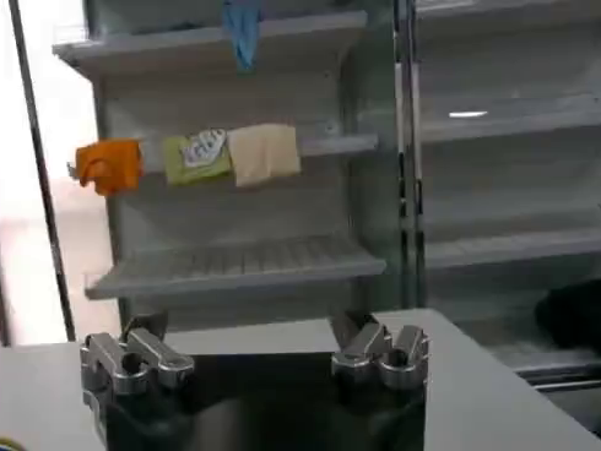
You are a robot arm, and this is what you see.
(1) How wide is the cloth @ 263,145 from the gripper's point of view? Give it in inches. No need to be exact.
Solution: About 7 inches.
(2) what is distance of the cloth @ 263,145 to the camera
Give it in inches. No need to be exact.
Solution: About 46 inches.
